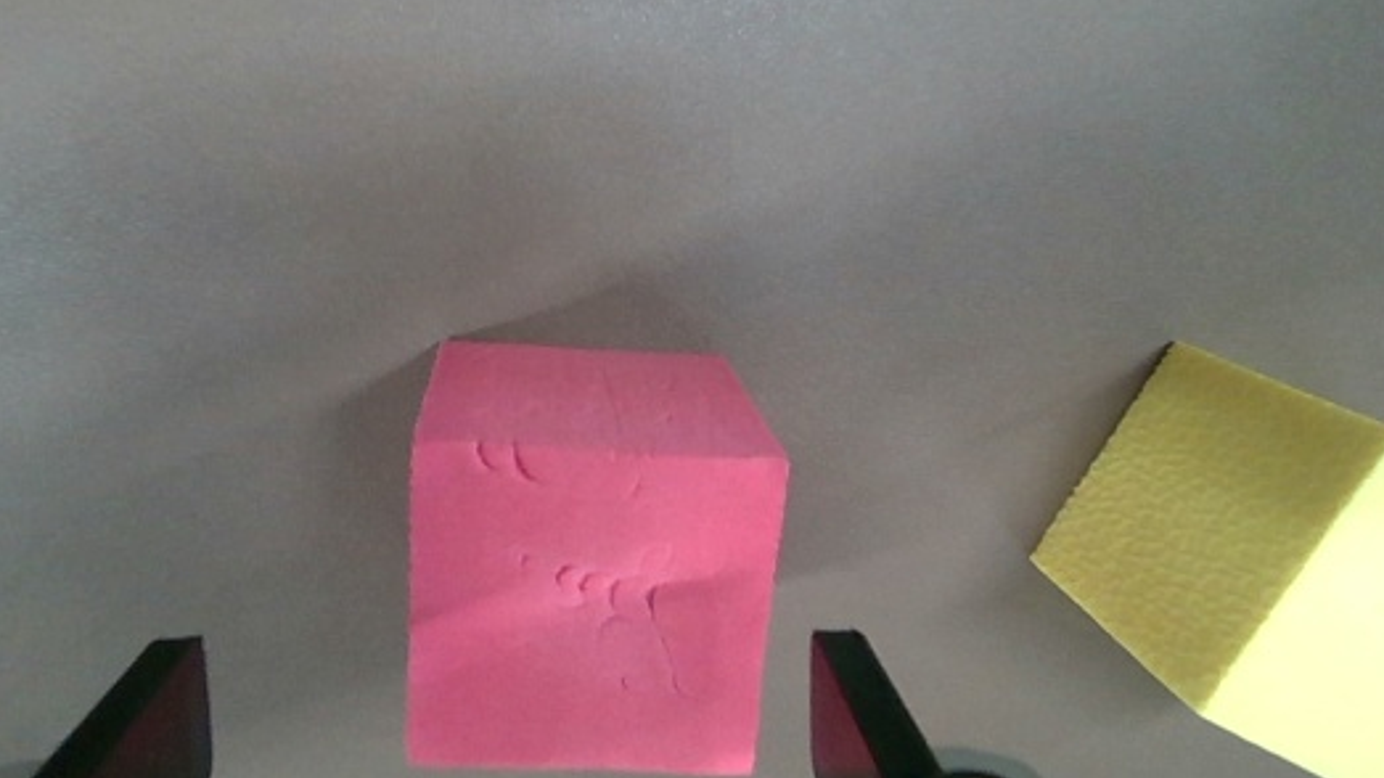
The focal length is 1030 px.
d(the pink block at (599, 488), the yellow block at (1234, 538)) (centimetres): 12.3
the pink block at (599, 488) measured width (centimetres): 6.0
